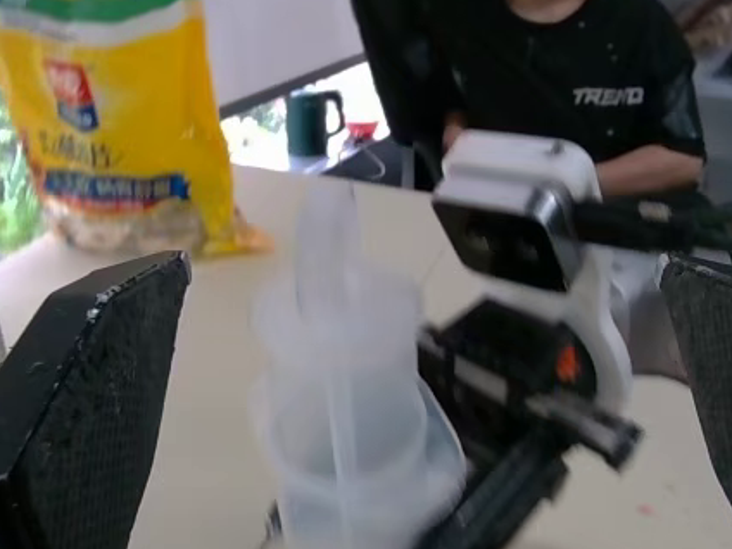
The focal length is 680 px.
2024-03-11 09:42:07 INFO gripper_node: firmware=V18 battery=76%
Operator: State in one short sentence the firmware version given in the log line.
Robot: The firmware version is V18.
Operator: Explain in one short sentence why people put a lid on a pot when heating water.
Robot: A lid keeps heat in, so the water boils faster.
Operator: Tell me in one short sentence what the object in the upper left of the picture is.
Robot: It is a yellow plastic bag of packaged goods.
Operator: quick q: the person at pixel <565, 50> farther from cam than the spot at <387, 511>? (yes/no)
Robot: Yes.
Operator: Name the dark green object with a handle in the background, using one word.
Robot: Mug
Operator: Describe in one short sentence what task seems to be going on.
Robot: A gripper seems to be reaching for or handling a translucent cup on a table.
